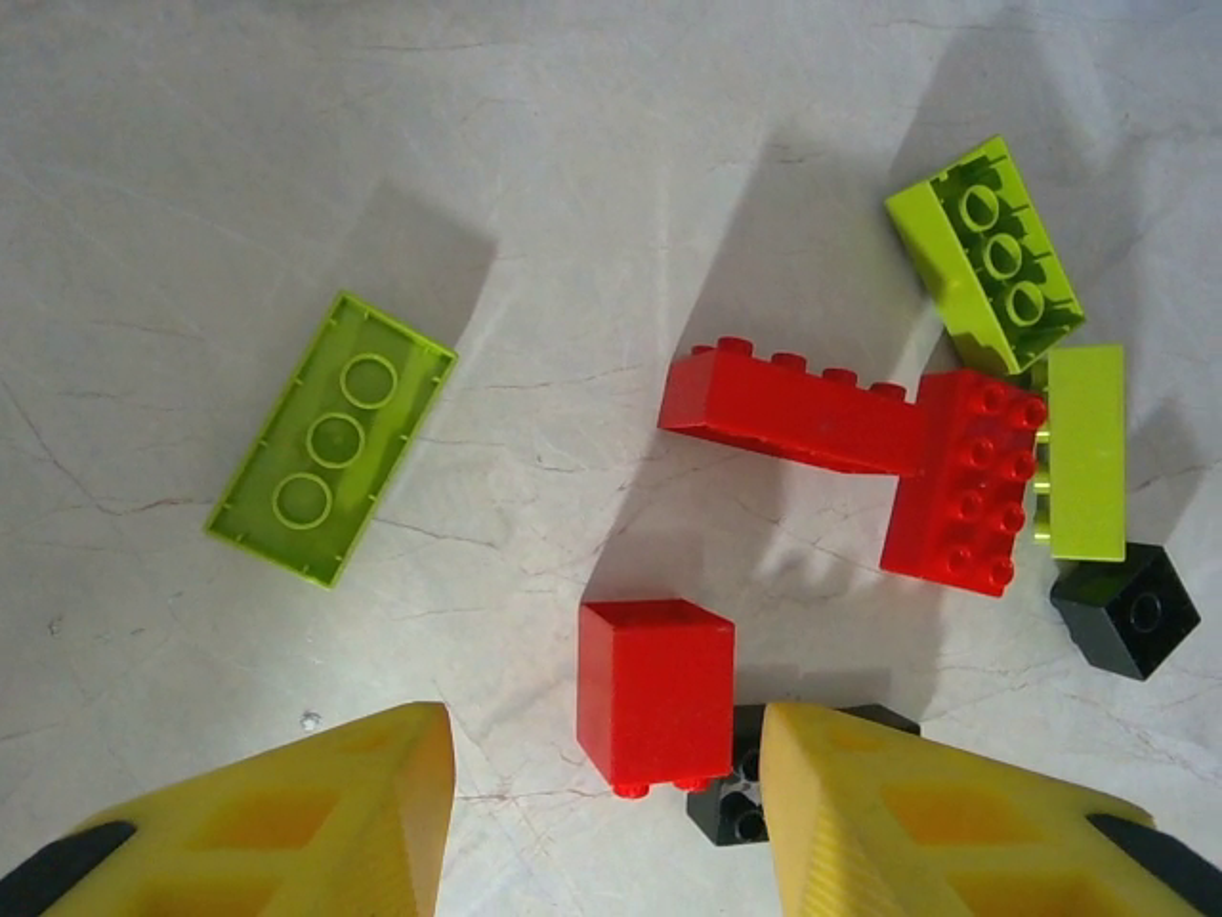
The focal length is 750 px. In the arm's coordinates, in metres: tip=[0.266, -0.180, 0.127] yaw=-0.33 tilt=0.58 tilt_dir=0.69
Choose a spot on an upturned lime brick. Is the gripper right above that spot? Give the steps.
Upturned lime brick: pixel (329, 434)
Going straight down, the gripper lands at: (467, 608)
Gap right in the image ≈ -0.034 m
Gap up in the image ≈ 0.044 m
Image right, in the arm's axes = (cos(yaw), sin(yaw)) = (cos(-0.33), sin(-0.33)) = (0.946, -0.324)
Image up, in the arm's axes = (-sin(yaw), cos(yaw)) = (0.324, 0.946)
Move = gap right × image right + gap up × image up = -0.034 × (0.946, -0.324) + 0.044 × (0.324, 0.946) = (-0.018, 0.053) m
Target = tip + move = (0.266, -0.180) + (-0.018, 0.053) = (0.248, -0.127) m
Distance to move = √((-0.018)² + 0.053²) = 0.056 m
Lined up (within 0.02 m)? 0.056 ≥ 0.02, so no
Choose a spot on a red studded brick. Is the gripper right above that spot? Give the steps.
Red studded brick: pixel (963, 480)
Going straight down, the gripper lands at: (467, 608)
Gap right in the image ≈ 0.141 m
Gap up in the image ≈ 0.033 m
Image right, in the arm's axes = (cos(yaw), sin(yaw)) = (cos(-0.33), sin(-0.33)) = (0.946, -0.324)
Image up, in the arm's axes = (-sin(yaw), cos(yaw)) = (0.324, 0.946)
Move = gap right × image right + gap up × image up = 0.141 × (0.946, -0.324) + 0.033 × (0.324, 0.946) = (0.144, -0.014) m
Target = tip + move = (0.266, -0.180) + (0.144, -0.014) = (0.410, -0.194) m
Distance to move = √(0.144² + (-0.014)²) = 0.145 m
Lined up (within 0.02 m)? 0.145 ≥ 0.02, so no
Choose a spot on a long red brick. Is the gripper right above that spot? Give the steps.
Long red brick: pixel (787, 407)
Going straight down, the gripper lands at: (467, 608)
Gap right in the image ≈ 0.074 m
Gap up in the image ≈ 0.052 m
Image right, in the arm's axes = (cos(yaw), sin(yaw)) = (cos(-0.33), sin(-0.33)) = (0.946, -0.324)
Image up, in the arm's axes = (-sin(yaw), cos(yaw)) = (0.324, 0.946)
Move = gap right × image right + gap up × image up = 0.074 × (0.946, -0.324) + 0.052 × (0.324, 0.946) = (0.087, 0.025) m
Target = tip + move = (0.266, -0.180) + (0.087, 0.025) = (0.353, -0.155) m
Distance to move = √(0.087² + 0.025²) = 0.091 m
Lined up (within 0.02 m)? 0.091 ≥ 0.02, so no
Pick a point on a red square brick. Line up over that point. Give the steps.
Red square brick: pixel (655, 694)
Going straight down, the gripper lands at: (467, 608)
Gap right in the image ≈ 0.040 m
Gap up in the image ≈ -0.017 m
Image right, in the arm's axes = (cos(yaw), sin(yaw)) = (cos(-0.33), sin(-0.33)) = (0.946, -0.324)
Image up, in the arm's axes = (-sin(yaw), cos(yaw)) = (0.324, 0.946)
Move = gap right × image right + gap up × image up = 0.040 × (0.946, -0.324) + (-0.017) × (0.324, 0.946) = (0.032, -0.029) m
Target = tip + move = (0.266, -0.180) + (0.032, -0.029) = (0.298, -0.209) m
Distance to move = √(0.032² + (-0.029)²) = 0.043 m
Lined up before moving (within 0.02 m)? 0.043 ≥ 0.02, so no
